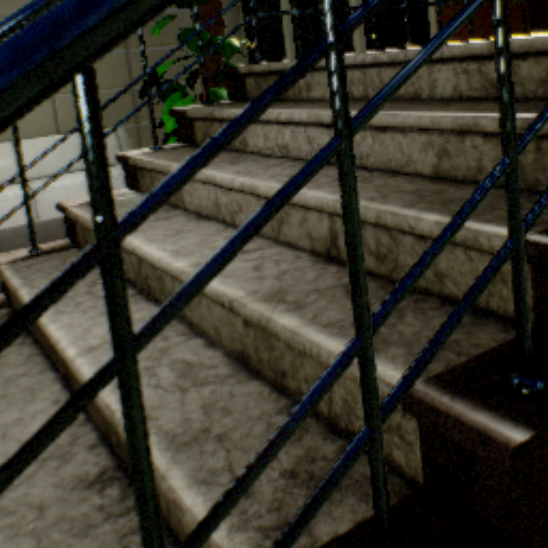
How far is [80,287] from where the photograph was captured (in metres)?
2.52

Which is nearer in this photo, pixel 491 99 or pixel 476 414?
pixel 476 414

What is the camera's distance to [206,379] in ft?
5.53

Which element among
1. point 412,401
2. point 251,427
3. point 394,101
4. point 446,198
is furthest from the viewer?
point 394,101

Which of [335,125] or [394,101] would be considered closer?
[335,125]

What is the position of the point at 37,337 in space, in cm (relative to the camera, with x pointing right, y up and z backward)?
(-80, -18, -258)

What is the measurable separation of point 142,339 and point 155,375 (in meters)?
1.02

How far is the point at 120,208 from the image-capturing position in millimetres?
2888

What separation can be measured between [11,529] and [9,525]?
0.06ft

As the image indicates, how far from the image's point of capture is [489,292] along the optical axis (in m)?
1.33

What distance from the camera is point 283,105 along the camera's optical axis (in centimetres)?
266

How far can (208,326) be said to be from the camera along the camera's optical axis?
1.91 m

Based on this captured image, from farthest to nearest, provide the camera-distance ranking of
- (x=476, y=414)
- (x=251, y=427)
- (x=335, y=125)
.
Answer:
1. (x=251, y=427)
2. (x=476, y=414)
3. (x=335, y=125)

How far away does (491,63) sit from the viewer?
188 centimetres

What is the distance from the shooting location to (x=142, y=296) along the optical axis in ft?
7.66

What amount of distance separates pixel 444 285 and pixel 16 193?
292 inches

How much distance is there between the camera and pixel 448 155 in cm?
174

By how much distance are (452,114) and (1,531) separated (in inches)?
52.7

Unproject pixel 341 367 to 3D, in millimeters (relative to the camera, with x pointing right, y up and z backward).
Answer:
(89, -107, -885)

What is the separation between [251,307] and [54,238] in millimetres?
2222

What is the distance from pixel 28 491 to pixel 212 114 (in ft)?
5.53

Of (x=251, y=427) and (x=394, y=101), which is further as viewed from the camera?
(x=394, y=101)

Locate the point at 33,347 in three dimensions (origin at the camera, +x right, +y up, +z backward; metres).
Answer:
(-0.80, -0.22, -2.55)
